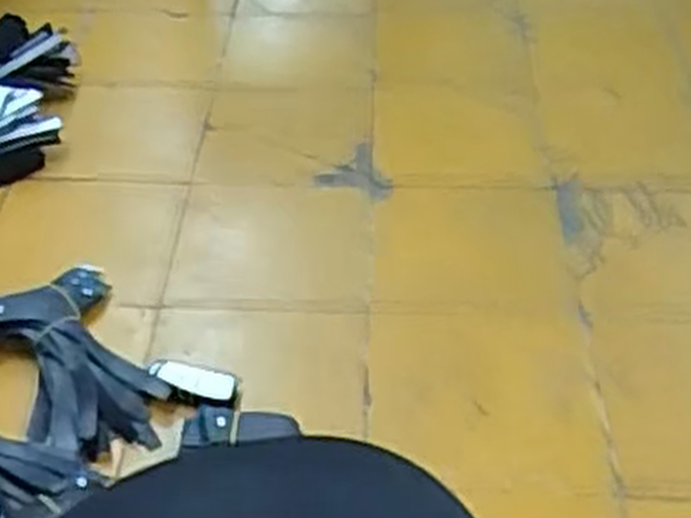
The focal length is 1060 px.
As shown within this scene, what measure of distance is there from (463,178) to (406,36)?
0.801 feet

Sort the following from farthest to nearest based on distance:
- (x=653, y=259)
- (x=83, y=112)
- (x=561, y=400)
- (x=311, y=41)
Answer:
(x=311, y=41) > (x=83, y=112) > (x=653, y=259) > (x=561, y=400)

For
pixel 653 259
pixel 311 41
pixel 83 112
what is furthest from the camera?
pixel 311 41

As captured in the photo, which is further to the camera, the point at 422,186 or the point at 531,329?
the point at 422,186

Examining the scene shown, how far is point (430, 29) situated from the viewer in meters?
1.269

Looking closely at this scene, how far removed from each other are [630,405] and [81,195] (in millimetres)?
585

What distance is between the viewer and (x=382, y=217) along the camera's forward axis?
1.079m

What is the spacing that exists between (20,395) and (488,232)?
462 mm

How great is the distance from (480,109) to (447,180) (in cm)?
12.0

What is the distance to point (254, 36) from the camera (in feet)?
4.455

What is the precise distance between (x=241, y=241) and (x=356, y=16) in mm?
386

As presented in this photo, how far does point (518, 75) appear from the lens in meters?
1.203

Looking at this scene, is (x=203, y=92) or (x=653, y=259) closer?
(x=653, y=259)

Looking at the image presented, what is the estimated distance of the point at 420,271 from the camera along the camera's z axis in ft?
3.380

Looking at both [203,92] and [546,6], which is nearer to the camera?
[203,92]

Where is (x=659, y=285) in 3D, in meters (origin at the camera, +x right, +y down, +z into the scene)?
(0.291, 0.024, 1.003)

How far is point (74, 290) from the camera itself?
0.971 m

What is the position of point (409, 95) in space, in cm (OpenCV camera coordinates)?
(7.1, -18.4, 118.5)

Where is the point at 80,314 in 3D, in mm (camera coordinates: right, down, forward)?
(-242, 50, 964)

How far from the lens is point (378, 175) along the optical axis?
1120 millimetres

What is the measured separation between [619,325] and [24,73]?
2.273 ft

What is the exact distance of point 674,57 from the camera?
1265 mm

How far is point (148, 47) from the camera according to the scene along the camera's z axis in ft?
4.590
